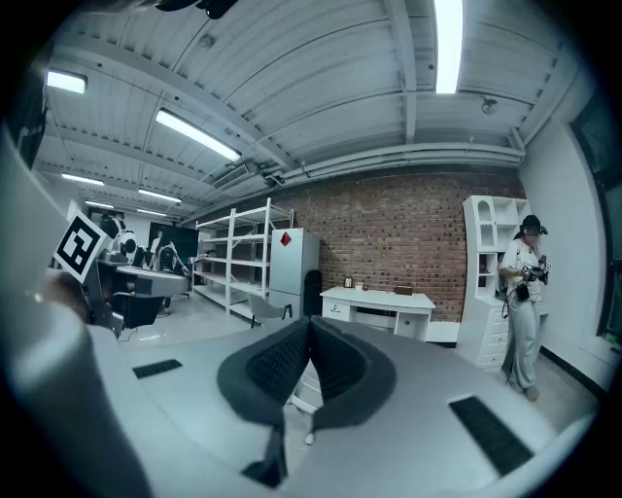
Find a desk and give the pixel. (380, 303)
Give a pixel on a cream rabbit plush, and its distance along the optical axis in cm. not visible
